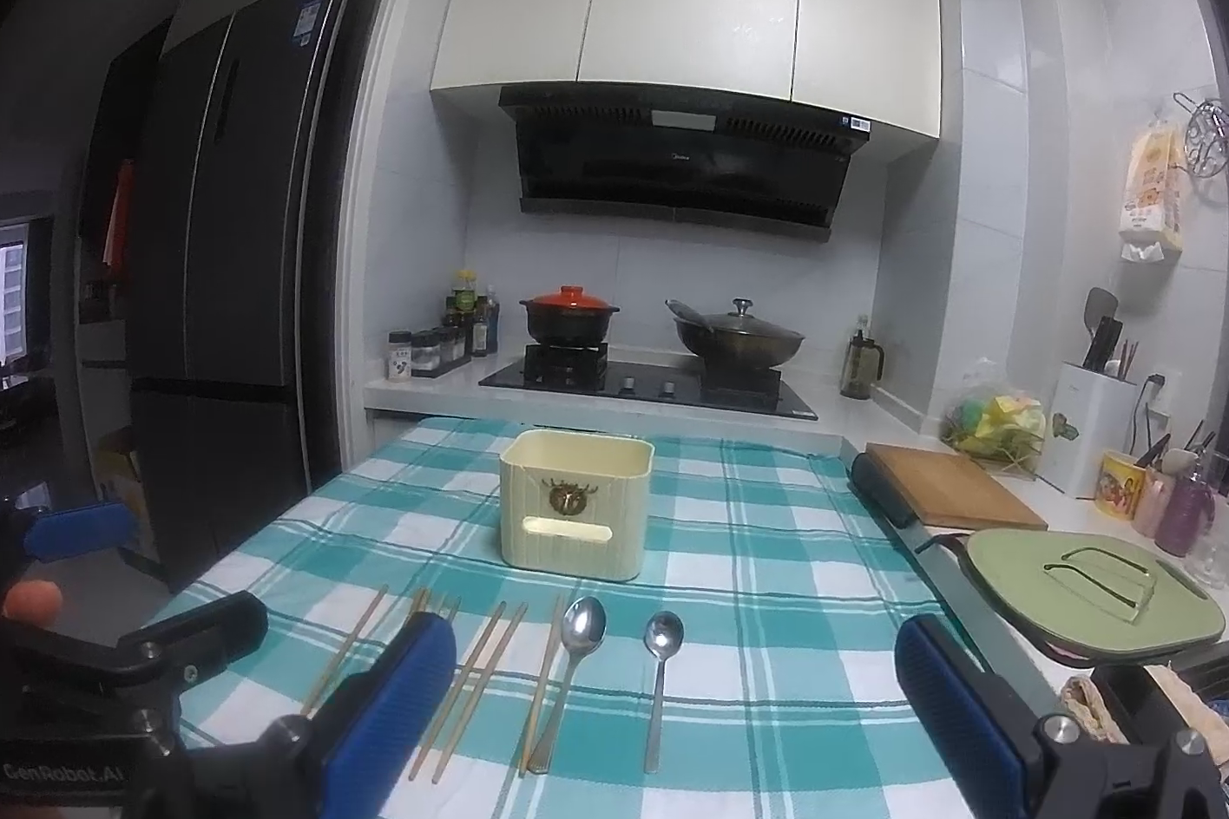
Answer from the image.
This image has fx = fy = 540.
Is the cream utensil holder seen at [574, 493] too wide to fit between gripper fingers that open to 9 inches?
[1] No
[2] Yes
[1] No
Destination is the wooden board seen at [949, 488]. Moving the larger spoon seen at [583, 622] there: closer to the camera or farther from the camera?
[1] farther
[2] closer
[1] farther
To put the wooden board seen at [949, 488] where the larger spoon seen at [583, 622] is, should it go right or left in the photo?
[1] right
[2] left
[2] left
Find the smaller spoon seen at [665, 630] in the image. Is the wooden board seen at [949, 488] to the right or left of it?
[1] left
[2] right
[2] right
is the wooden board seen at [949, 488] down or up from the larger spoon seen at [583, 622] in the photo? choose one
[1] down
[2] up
[2] up
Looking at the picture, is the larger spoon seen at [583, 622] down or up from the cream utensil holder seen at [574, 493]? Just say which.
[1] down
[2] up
[1] down
